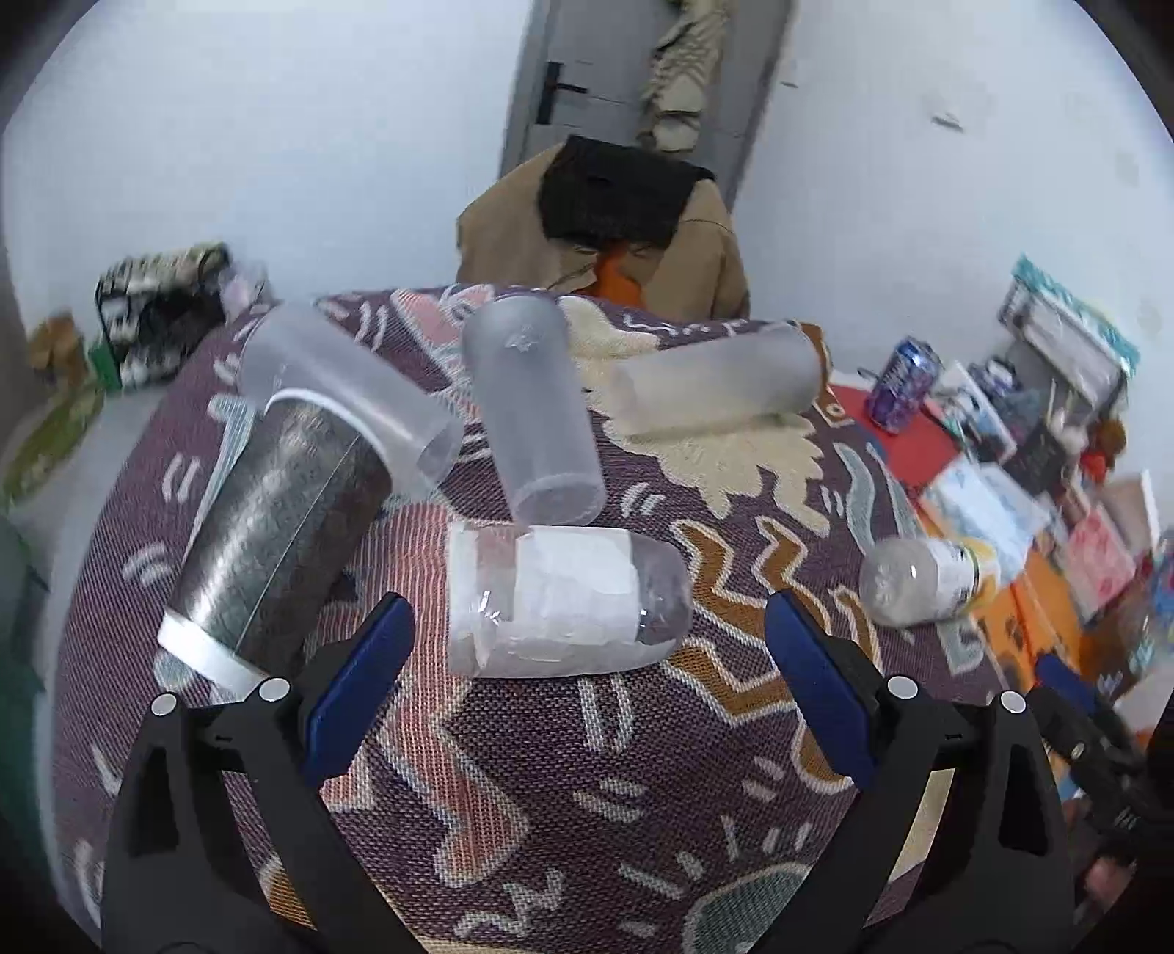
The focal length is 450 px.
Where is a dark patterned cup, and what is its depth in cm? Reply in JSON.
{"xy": [276, 528], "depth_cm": 15.5}
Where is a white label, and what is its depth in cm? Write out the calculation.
Location: (566, 602)
Edges: (516, 584), (637, 586)
Size in pixels = √((637 - 516)² + (586 - 584)²) = 121 px
Real size ≈ 4.9 cm
Depth = focal length × real size / size in pixels = 450 × 4.9 / 121 = 18.2 cm
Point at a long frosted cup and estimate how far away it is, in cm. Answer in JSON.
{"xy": [720, 381], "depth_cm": 34.7}
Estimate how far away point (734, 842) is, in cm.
15.4
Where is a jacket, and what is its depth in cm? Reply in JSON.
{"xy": [511, 232], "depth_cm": 81.8}
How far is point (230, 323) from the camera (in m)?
0.314
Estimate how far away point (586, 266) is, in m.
0.844
